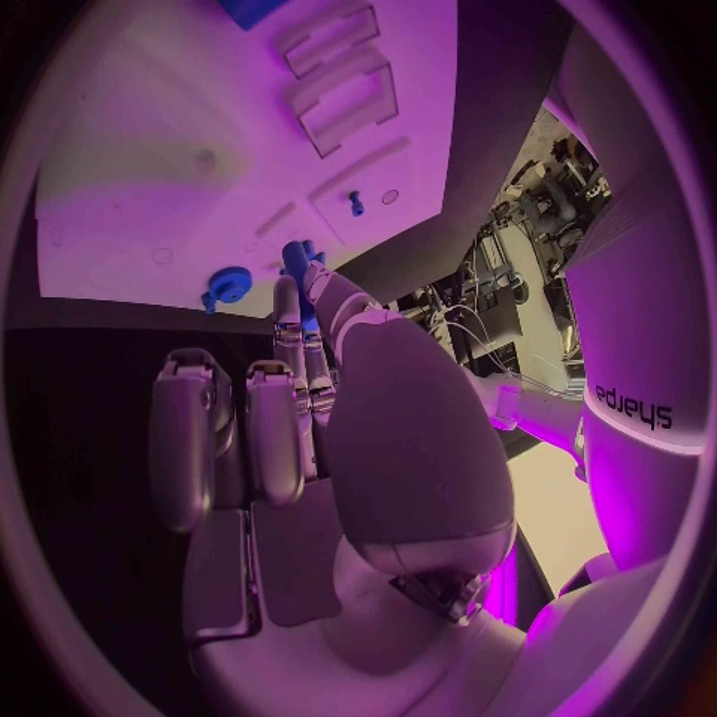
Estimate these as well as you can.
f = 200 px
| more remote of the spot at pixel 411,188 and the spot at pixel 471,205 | The spot at pixel 471,205. |
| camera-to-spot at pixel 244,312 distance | 34 cm. |
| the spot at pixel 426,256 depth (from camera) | 44 cm. |
